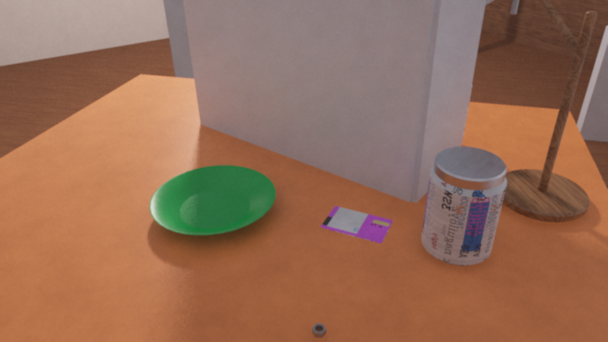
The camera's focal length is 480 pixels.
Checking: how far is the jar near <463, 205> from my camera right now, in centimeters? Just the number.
53.0
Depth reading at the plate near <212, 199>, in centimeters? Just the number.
70.5
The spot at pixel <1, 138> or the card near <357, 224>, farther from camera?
spot at pixel <1, 138>
